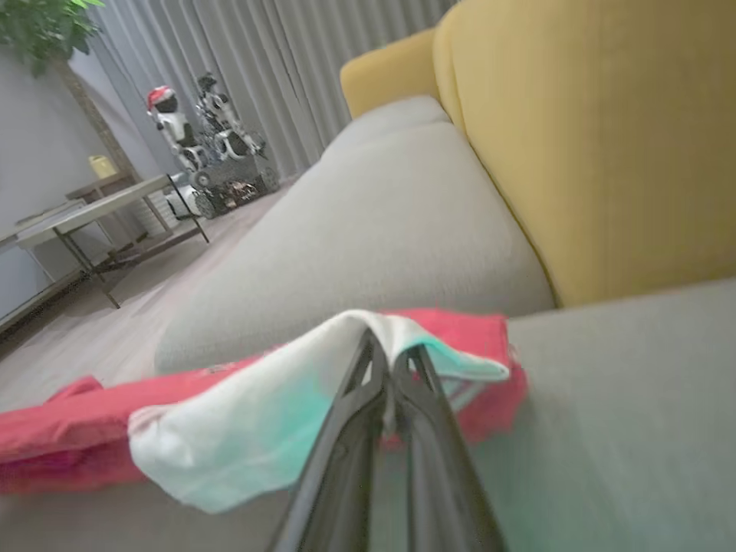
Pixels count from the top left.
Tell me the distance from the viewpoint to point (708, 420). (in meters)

Close to 0.155m.

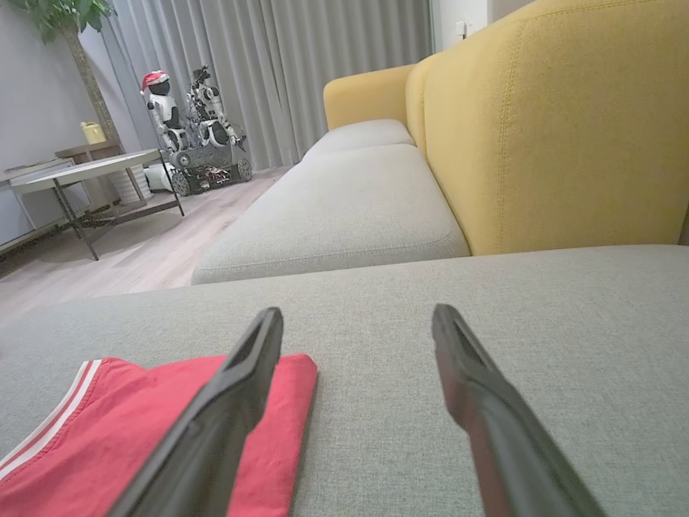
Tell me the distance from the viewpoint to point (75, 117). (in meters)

Close to 3.114m.

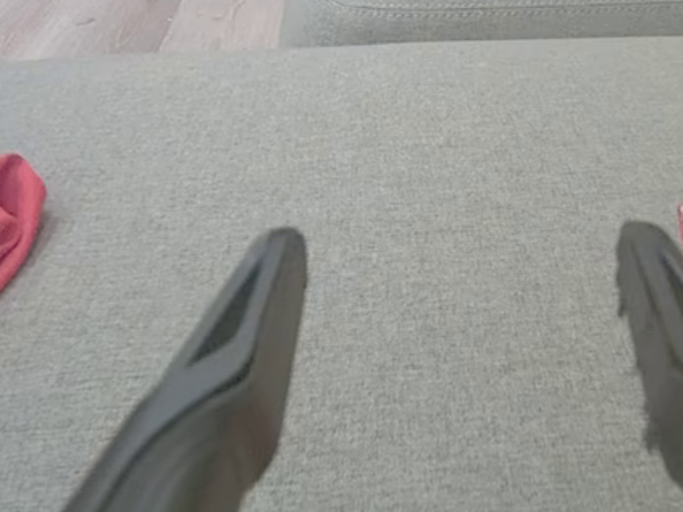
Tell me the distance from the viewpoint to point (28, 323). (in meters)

Close to 0.292m.

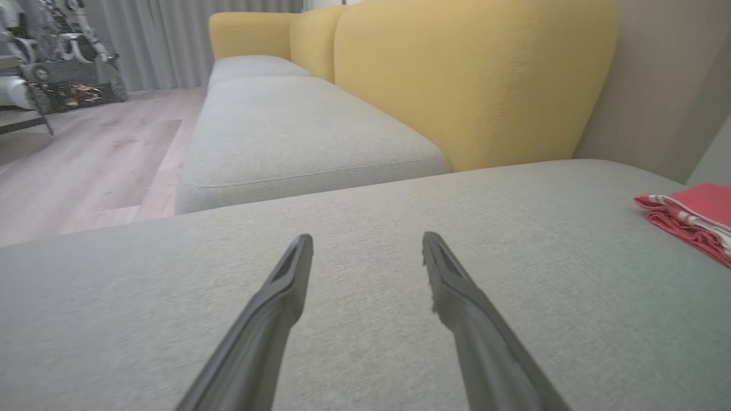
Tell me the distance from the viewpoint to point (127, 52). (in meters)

Close to 2.589m.

